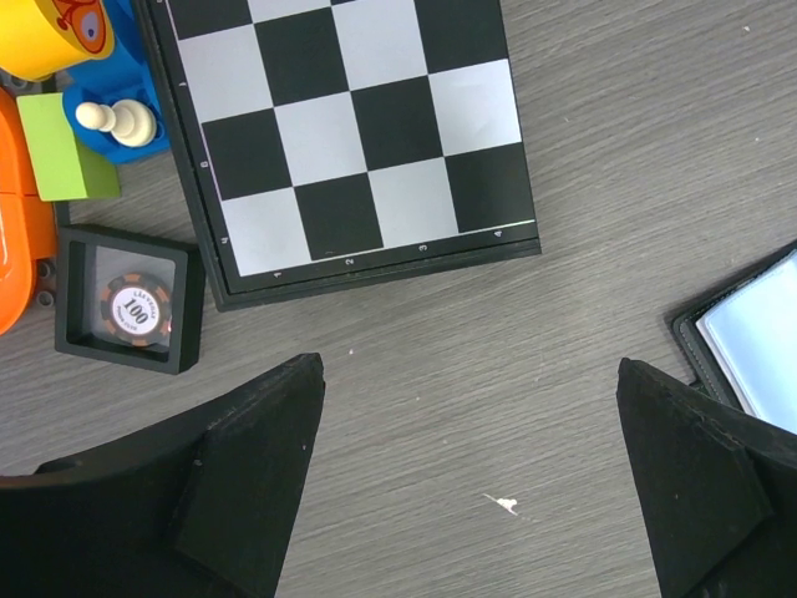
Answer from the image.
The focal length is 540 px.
right of the claw: the green block located at (76,175)?
Options: Yes | No
Answer: No
Exercise: find the lateral displacement from the fingertips to the cased poker chip located at (135,295).
Options: 0.18 m to the left | 0.18 m to the right
Answer: 0.18 m to the left
Is the orange toy located at (3,229) on the left or right of the gripper as seen in the photo?
Options: left | right
Answer: left
